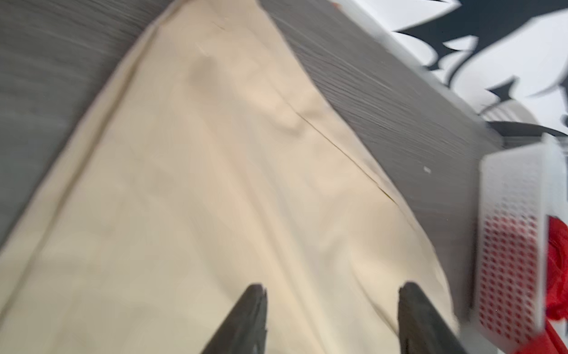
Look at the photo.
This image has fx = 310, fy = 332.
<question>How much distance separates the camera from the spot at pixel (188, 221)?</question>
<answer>201 mm</answer>
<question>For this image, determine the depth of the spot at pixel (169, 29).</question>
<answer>180 mm</answer>
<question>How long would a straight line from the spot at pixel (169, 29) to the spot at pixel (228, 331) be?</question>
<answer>161 mm</answer>
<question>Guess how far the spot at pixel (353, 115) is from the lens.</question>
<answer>290 mm</answer>
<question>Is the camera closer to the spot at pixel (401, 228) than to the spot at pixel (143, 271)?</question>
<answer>No</answer>
